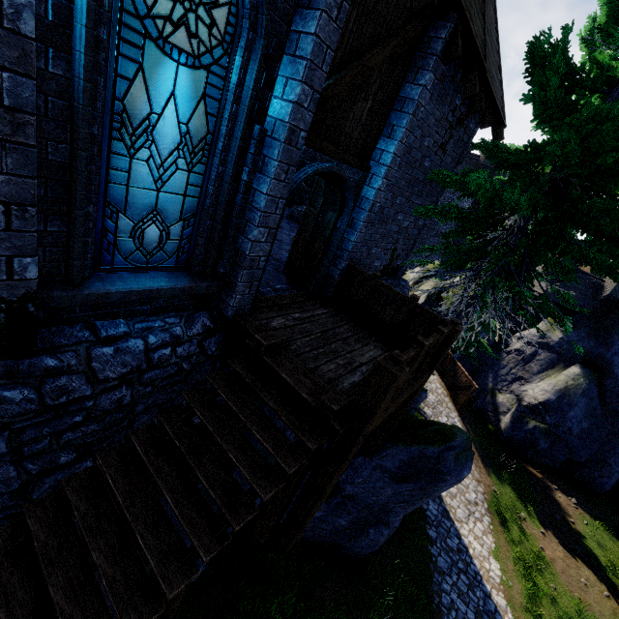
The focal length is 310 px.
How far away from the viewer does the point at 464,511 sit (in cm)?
1380

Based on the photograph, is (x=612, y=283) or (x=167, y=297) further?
(x=612, y=283)

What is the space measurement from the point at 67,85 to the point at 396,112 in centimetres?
549

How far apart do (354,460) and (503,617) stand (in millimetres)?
9109

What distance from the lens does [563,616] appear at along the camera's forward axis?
11445 mm

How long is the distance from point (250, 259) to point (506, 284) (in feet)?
18.7

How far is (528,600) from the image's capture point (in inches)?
453

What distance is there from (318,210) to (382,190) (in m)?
1.45

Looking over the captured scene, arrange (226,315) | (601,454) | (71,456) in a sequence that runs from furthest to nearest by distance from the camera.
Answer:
(601,454)
(226,315)
(71,456)

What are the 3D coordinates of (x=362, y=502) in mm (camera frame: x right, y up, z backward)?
(1364, -4992, -8008)

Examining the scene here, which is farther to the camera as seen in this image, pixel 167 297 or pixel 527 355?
pixel 527 355

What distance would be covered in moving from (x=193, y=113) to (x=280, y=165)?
1226 millimetres

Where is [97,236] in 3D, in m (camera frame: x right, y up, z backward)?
(-2.51, 0.86, -3.67)

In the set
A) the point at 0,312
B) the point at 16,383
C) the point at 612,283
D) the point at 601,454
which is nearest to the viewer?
the point at 0,312

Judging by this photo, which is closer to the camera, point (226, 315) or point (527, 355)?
point (226, 315)

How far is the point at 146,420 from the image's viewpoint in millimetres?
4887

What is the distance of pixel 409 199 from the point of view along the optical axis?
29.4 feet

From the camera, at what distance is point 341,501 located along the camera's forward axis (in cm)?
820

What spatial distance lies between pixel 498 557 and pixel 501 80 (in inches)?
681

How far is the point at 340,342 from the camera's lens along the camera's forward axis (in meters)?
6.17

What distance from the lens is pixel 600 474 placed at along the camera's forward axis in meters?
18.5

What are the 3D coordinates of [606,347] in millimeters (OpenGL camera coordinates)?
(18768, -2411, -19531)

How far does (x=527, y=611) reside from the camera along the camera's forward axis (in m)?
11.1
